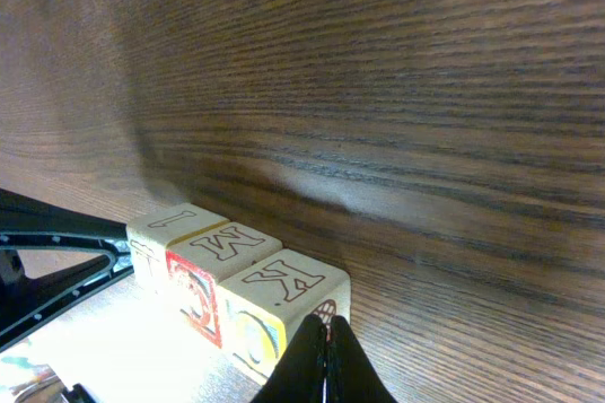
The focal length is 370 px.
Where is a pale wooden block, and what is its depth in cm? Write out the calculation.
Position in the image: (292, 286)
Opposite edges: (224, 347), (330, 266)
Apparent span = √((330 − 224)² + (347 − 266)²) = 133 px
Physical span ≈ 4.2 cm
Distance from the camera = focal length × physical span ÷ apparent span = 370 × 4.2 ÷ 133 = 11.7 cm
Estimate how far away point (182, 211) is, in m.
0.156
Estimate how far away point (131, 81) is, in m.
0.176
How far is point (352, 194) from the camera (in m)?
0.109
